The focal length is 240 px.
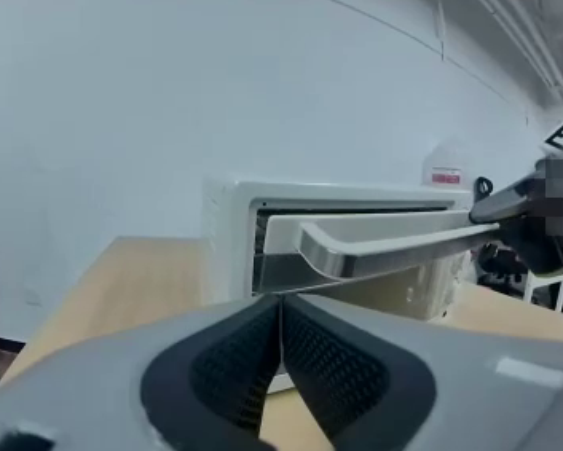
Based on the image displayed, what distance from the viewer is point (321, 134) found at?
1.184 m

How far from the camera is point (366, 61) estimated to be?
1.201m

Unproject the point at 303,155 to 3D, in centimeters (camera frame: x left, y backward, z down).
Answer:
(-11.4, -117.1, -35.2)

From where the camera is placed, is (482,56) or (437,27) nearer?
(437,27)

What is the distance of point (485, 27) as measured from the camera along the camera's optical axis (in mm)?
1723

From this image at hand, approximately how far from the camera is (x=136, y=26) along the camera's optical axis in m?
0.743

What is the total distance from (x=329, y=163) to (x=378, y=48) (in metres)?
0.874

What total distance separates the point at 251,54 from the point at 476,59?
2.408 meters

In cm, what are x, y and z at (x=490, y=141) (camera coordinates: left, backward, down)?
(-217.7, -192.6, -77.9)

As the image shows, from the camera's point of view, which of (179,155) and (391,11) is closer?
(179,155)

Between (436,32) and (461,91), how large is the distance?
22.36 inches

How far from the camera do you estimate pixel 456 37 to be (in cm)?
152.0

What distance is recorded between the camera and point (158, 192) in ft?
3.150

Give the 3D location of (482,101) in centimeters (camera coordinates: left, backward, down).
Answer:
(-203.9, -178.3, -115.4)

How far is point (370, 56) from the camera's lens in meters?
1.208

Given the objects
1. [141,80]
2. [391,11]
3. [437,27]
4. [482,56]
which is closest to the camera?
[141,80]

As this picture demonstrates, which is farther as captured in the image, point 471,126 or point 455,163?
point 471,126

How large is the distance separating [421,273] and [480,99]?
2.557 metres

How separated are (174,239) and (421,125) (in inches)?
66.84

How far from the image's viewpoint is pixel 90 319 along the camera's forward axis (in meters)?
0.369

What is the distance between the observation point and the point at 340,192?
24.6 cm

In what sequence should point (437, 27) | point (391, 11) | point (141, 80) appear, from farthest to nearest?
1. point (437, 27)
2. point (391, 11)
3. point (141, 80)

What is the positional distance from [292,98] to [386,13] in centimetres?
107.9
